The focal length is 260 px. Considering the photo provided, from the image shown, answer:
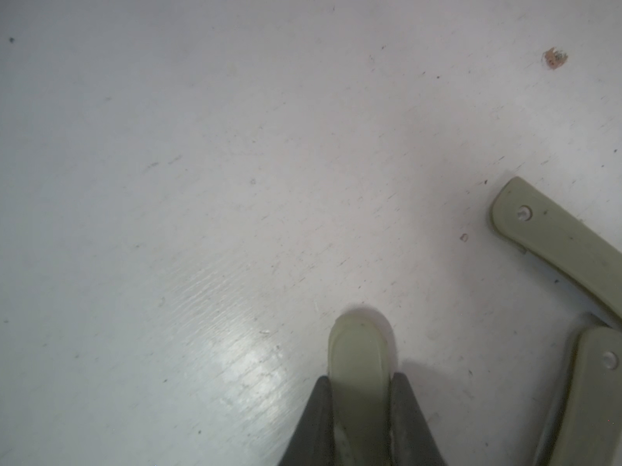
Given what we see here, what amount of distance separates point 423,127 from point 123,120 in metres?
0.135

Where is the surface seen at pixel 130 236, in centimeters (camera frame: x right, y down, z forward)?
(-7.3, 0.2, 11.4)

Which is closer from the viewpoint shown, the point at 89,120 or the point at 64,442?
the point at 64,442

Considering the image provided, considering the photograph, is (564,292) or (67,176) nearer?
(564,292)

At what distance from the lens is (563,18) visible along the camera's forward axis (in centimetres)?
12.1

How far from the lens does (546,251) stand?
3.52 inches

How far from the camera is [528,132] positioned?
0.110m

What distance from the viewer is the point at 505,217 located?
95 mm

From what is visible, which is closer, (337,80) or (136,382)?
(136,382)

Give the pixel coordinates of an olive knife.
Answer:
(360, 347)

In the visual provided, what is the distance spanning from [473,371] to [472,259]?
0.040m

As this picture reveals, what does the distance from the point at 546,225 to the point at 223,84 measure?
0.148 meters

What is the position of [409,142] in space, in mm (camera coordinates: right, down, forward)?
(44, -37, 114)

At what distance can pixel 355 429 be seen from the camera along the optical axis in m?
0.078

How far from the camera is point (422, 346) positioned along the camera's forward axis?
0.096 meters

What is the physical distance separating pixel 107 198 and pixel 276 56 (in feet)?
0.313

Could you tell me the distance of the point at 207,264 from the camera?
0.109 m

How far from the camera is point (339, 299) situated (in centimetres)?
10.2
